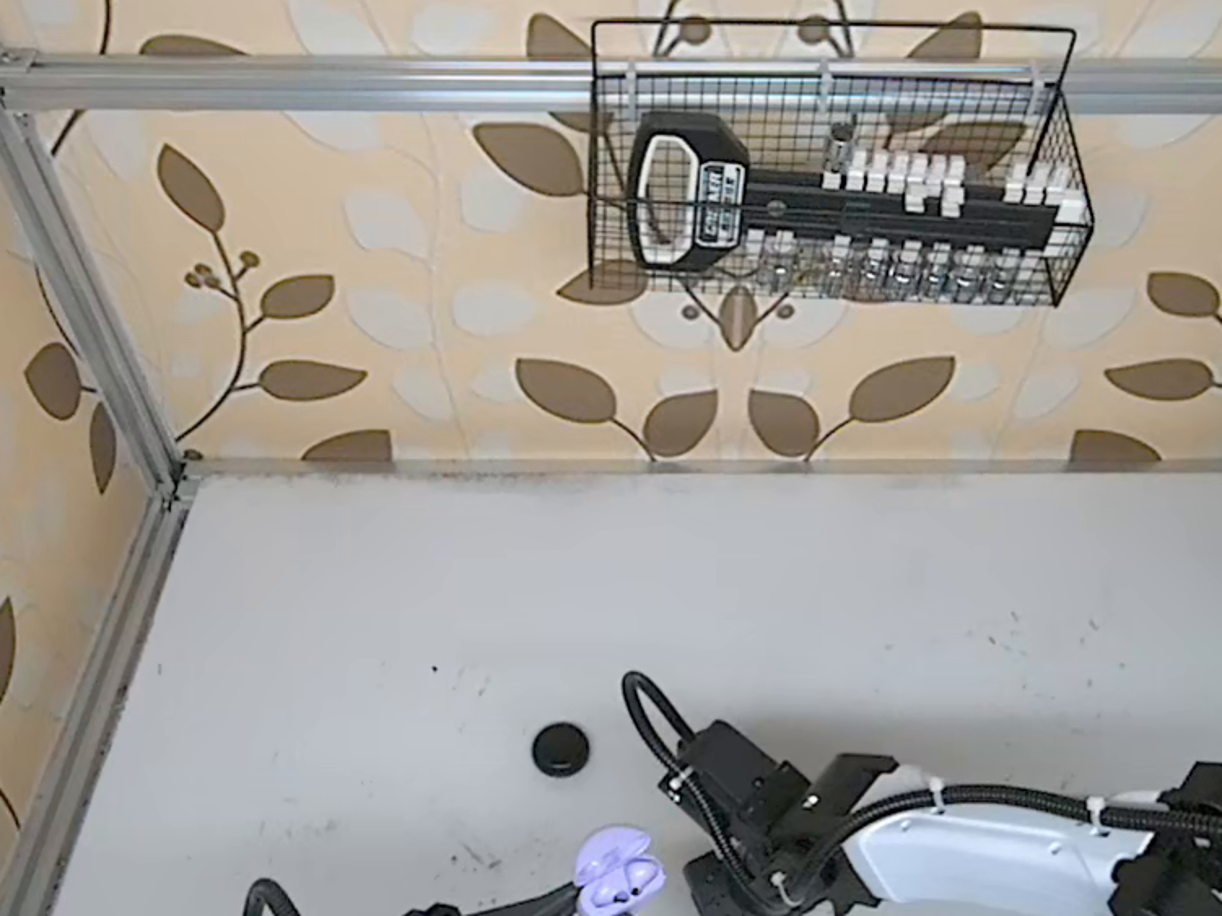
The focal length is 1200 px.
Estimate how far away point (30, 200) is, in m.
0.999
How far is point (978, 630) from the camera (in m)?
1.094
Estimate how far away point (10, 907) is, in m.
0.985
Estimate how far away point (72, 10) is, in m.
0.908
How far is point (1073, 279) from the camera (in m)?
0.881
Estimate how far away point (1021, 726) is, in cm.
103.4
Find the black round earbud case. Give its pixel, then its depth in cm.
(560, 749), 101.0 cm
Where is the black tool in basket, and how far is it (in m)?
(693, 200), 0.853 m
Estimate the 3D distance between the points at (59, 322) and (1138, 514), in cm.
104.2
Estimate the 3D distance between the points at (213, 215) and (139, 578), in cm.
37.8
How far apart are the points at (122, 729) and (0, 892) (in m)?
0.159
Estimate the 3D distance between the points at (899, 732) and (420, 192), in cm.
61.5
